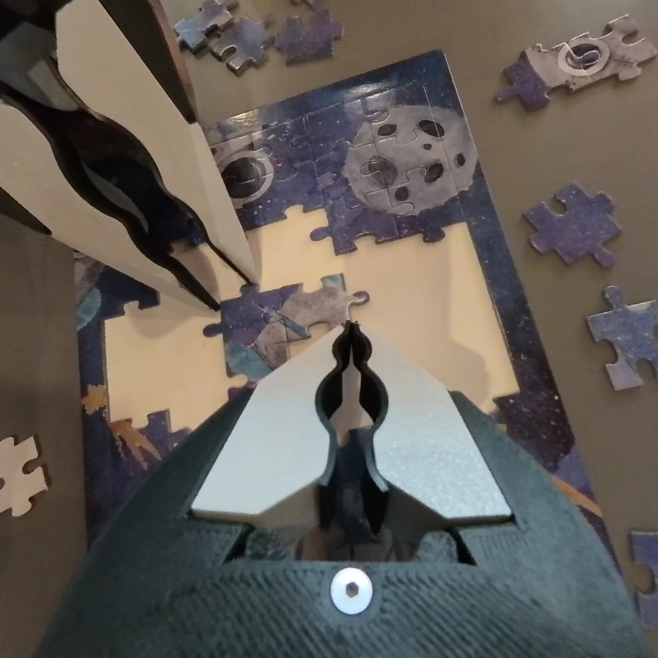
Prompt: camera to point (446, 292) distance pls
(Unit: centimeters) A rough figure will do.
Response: 15 cm

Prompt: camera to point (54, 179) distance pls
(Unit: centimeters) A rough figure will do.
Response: 13 cm

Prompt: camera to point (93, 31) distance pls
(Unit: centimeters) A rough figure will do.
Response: 12 cm

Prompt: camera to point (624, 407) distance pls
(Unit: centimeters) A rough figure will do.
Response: 12 cm

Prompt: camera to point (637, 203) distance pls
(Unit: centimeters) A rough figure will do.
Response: 14 cm

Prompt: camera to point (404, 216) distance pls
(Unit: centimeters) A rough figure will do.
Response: 16 cm

